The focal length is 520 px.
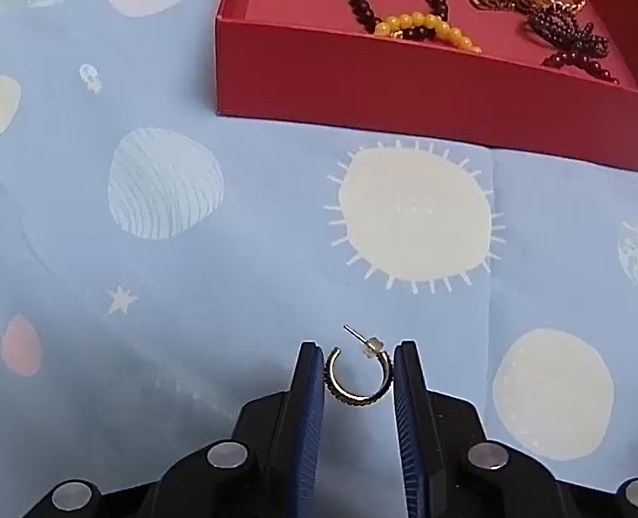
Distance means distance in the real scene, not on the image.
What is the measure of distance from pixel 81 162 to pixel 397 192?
0.124 metres

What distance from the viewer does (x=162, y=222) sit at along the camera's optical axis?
0.580 ft

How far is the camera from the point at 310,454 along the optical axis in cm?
9.6

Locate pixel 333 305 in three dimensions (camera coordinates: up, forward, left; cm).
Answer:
(-1.5, 17.1, -0.5)

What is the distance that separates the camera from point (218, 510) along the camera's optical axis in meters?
0.073

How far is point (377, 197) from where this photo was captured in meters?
0.194

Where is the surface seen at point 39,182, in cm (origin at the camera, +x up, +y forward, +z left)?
(2.8, 17.7, 10.8)

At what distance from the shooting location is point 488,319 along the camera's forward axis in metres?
0.176

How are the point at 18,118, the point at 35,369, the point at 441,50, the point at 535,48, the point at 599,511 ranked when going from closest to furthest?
the point at 599,511 < the point at 35,369 < the point at 441,50 < the point at 18,118 < the point at 535,48

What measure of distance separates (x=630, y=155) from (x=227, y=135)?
18.7 centimetres

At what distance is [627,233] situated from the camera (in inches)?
8.00

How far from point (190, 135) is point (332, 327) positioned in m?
0.094

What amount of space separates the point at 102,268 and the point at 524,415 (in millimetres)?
151

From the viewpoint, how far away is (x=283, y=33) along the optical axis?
0.165 metres

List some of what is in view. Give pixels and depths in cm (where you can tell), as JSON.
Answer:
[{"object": "silver hoop earring", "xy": [359, 380]}, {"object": "blue planet-print sheet", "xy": [103, 96], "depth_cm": 20.0}, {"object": "red box", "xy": [465, 96], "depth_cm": 18.9}]

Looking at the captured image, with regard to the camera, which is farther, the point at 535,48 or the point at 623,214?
the point at 535,48

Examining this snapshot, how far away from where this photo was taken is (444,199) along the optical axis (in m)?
0.198

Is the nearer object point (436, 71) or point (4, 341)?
point (4, 341)
